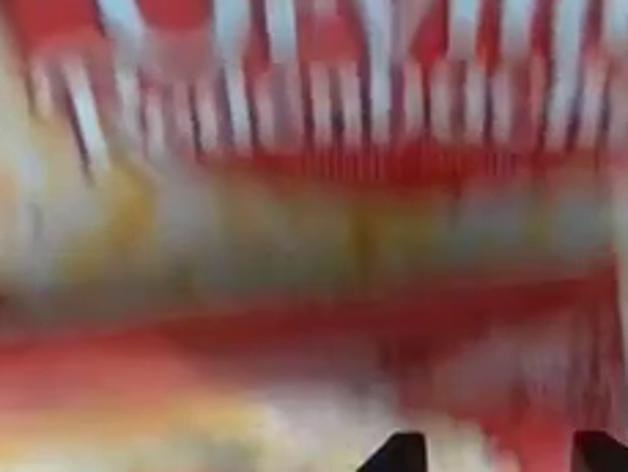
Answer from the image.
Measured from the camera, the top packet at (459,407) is 11 centimeters away.
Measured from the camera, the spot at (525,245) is 10 centimeters away.
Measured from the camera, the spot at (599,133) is 9 centimeters away.
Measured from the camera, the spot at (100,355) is 11 centimeters away.
